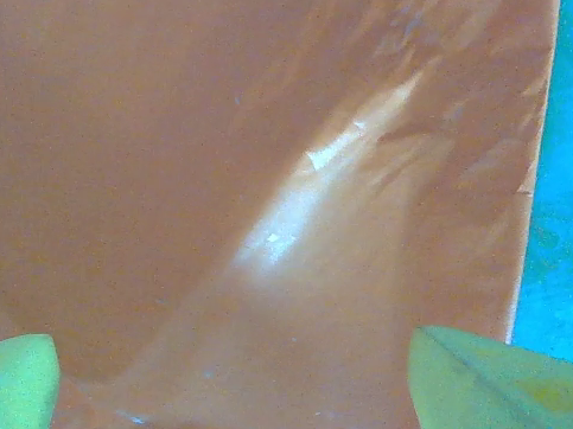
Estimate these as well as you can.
To grab the paper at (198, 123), do I steer left or right?
That's left.
The paper — how far ahead of the fingertips along the approach axis?
About 18.7cm along the axis.
